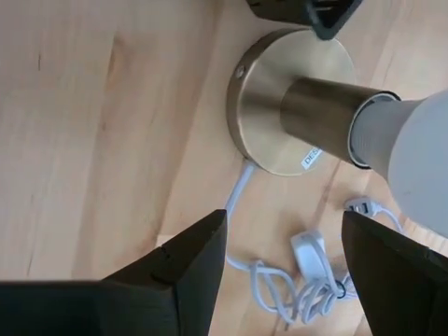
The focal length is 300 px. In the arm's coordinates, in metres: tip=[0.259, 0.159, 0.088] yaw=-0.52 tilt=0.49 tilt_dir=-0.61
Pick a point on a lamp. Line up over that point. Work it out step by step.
Lamp: pixel (376, 132)
Where the gripper would land: (204, 143)
Gap right in the picture ≈ 0.044 m
Gap up in the picture ≈ 0.025 m
Picture right, in the arm's axes = (cos(yaw), sin(yaw)) = (cos(-0.52), sin(-0.52)) = (0.868, -0.497)
Picture up, in the arm's axes = (-sin(yaw), cos(yaw)) = (0.497, 0.868)
Move = gap right * picture right + gap up * picture up = 0.044 * (0.868, -0.497) + 0.025 * (0.497, 0.868) = (0.051, 0.000) m
Target = tip + move = (0.259, 0.159) + (0.051, 0.000) = (0.310, 0.159) m
Distance to move = sqrt(0.051^2 + 0.000^2) = 0.051 m
Lined up already (within 0.02 m)? 0.051 >= 0.02, so no
